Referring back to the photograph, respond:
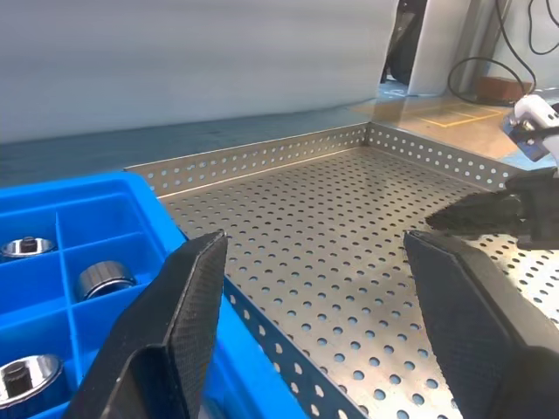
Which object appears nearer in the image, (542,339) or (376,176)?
(542,339)

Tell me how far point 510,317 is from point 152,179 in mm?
351

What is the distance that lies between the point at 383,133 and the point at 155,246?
43.9 cm

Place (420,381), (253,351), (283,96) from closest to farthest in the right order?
(253,351), (420,381), (283,96)

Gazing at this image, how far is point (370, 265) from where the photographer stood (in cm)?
29.0

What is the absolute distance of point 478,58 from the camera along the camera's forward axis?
3.134ft

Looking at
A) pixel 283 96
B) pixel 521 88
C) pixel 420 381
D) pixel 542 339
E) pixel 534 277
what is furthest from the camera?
pixel 521 88

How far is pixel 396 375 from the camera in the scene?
196 millimetres

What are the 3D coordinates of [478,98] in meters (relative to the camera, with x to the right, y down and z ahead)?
(0.589, -0.333, 1.000)

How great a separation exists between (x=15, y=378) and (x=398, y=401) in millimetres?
185

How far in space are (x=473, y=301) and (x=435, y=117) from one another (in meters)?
0.82

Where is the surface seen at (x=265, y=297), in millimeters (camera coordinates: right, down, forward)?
(-11, 63, 246)

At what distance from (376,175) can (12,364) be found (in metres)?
0.42

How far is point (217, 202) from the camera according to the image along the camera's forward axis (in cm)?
37.2

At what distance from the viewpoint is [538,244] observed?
251 millimetres

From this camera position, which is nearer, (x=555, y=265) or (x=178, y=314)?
(x=178, y=314)

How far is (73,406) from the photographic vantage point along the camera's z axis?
0.177 ft

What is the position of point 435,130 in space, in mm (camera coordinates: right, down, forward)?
(318, -163, 692)

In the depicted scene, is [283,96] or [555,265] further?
[283,96]

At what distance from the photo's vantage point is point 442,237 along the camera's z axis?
0.312 feet

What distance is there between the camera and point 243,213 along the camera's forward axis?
0.35 m

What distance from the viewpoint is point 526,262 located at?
11.82 inches

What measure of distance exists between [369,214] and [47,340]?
0.976 ft
